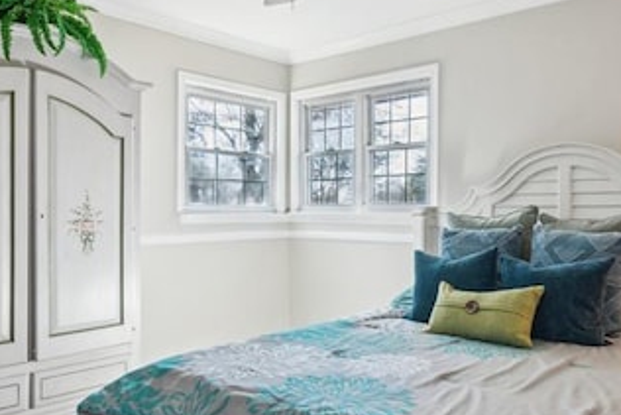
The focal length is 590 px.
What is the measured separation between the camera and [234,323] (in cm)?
462

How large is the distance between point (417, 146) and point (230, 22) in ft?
5.16

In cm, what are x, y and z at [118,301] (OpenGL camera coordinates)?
(-106, -53, -331)

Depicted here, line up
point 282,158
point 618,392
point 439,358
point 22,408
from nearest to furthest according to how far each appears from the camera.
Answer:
point 618,392, point 439,358, point 22,408, point 282,158

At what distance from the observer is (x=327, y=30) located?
444cm

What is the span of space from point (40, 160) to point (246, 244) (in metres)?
1.98

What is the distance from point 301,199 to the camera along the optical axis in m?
4.98

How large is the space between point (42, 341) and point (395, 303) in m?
1.81

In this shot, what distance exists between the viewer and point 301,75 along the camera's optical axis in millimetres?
5069

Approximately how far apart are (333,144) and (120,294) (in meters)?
2.20

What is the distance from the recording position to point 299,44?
190 inches

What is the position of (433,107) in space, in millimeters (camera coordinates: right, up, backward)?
(852, 679, -4103)

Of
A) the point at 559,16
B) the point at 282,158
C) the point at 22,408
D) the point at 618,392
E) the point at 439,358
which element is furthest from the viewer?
the point at 282,158

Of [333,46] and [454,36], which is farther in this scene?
[333,46]

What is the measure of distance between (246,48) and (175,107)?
82 centimetres

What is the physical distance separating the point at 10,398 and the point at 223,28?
283 centimetres

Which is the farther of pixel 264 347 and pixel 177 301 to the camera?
pixel 177 301

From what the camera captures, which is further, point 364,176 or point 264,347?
point 364,176

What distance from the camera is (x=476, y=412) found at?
1.50 metres

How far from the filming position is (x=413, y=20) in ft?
13.7

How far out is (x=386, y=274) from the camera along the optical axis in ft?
14.1

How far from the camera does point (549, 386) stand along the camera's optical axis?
170 centimetres

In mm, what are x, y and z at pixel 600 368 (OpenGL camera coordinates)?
(974, -541, -1893)
